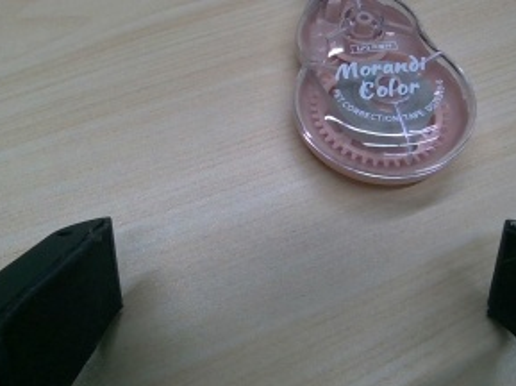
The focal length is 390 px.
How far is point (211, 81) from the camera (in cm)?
12.9
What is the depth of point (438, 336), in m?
0.093
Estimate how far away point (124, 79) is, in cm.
12.9
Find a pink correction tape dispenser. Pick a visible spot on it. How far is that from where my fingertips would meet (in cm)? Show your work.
Where the fingertips would meet: at (304, 240), depth ≈ 11.4 cm
Pink correction tape dispenser: at (386, 104), depth ≈ 10.3 cm
Forward = object depth − fingertip depth = 10.3 − 11.4 = -1.1 cm
Right of the fingertips ≈ 2.1 cm
Down from the fingertips ≈ -3.7 cm
Straight-line distance = √(forward² + right² + down²) = √((-1.1)² + 2.1² + (-3.7)²) = 4.4 cm
